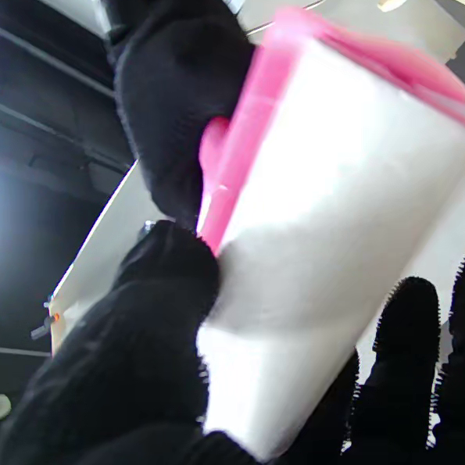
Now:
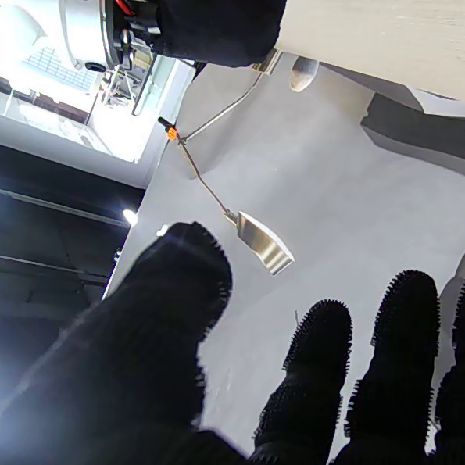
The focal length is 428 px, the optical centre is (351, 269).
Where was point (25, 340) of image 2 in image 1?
[23, 203]
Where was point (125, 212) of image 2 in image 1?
hidden
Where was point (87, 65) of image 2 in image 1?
out of view
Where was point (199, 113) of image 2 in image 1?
[267, 8]
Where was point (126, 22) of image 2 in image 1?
out of view
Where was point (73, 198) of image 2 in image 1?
[92, 68]
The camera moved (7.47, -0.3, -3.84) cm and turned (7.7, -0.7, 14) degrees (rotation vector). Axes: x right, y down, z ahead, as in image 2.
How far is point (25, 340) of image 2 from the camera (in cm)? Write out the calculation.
Match in image 1: (23, 203)
Lens distortion: small
Corrected for the turn = (23, 203) rotated by (-7.7, 0.7, -14) degrees = (32, 340)
Parallax in x = 32 - 25 = 7 px, too small to triangulate
Estimated depth ≈ 349.8 cm
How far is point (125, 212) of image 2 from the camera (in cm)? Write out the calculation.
Match in image 1: hidden, so can't triangulate
Estimated depth ≈ 605.9 cm
